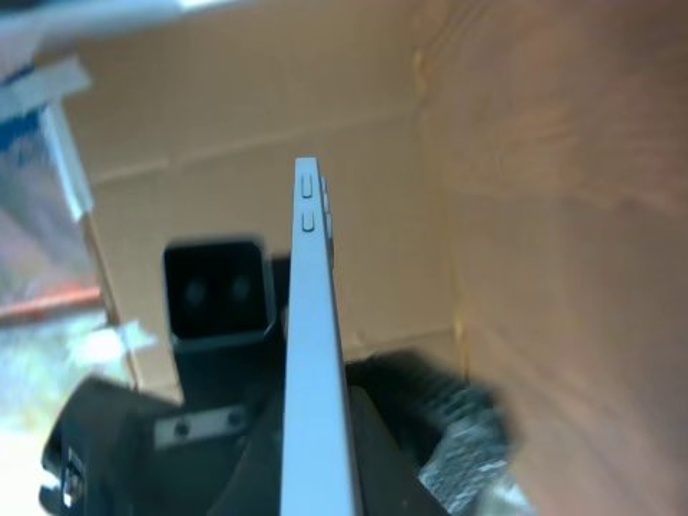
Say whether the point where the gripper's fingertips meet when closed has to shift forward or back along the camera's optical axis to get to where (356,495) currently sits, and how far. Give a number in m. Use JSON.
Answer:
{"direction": "back", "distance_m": 0.036}

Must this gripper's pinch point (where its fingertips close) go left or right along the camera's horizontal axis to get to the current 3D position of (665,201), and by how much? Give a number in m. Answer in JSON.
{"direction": "right", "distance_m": 0.204}

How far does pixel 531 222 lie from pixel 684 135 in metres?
0.212

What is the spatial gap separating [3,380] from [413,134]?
31.29 inches

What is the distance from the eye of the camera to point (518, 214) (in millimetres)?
510

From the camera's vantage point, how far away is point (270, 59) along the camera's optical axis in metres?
0.680

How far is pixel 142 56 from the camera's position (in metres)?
0.644

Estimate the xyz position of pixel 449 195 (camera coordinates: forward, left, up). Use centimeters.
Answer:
(74.4, -16.3, 9.8)

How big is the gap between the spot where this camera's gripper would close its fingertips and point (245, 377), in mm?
96

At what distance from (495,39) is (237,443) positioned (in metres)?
0.458

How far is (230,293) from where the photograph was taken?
7.18 inches

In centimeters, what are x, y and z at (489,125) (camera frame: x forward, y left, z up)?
(53.4, -16.1, 14.9)

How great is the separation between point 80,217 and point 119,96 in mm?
193

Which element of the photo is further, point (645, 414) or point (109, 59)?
point (109, 59)

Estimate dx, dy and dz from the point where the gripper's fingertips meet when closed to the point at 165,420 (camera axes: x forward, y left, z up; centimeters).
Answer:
(7.7, 6.0, -2.7)

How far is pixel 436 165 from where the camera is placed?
75.6 centimetres

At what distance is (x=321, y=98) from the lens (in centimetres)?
70.6

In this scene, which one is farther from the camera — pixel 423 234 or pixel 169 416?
pixel 423 234

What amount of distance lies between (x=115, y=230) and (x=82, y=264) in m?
0.079

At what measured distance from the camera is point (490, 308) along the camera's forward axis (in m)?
0.661

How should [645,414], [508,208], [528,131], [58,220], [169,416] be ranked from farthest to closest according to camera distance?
1. [58,220]
2. [508,208]
3. [528,131]
4. [645,414]
5. [169,416]

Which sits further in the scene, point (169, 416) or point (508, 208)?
point (508, 208)

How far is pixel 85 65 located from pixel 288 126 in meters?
0.304

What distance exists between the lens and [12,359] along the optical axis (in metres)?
0.729

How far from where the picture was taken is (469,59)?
54.9 centimetres

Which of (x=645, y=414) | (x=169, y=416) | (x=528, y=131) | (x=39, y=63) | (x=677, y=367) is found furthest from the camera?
(x=39, y=63)

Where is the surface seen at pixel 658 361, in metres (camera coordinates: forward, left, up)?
(0.337, -0.216, -0.072)
